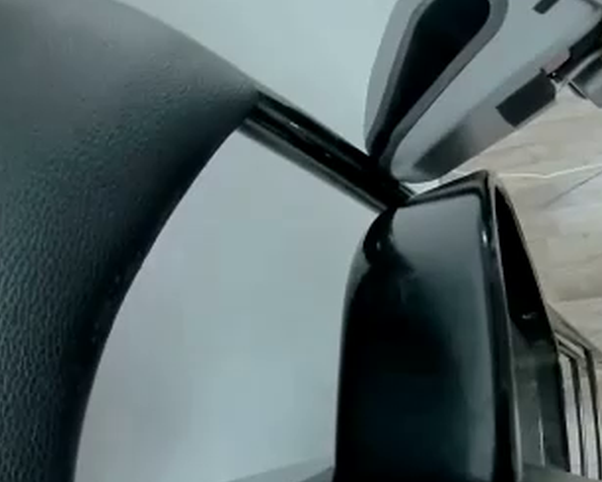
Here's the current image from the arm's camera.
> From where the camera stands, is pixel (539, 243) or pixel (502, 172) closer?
Pixel (539, 243).
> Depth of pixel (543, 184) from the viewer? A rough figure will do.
~70 cm.
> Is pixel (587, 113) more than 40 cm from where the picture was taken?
Yep.
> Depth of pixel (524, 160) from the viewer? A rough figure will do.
~79 cm.
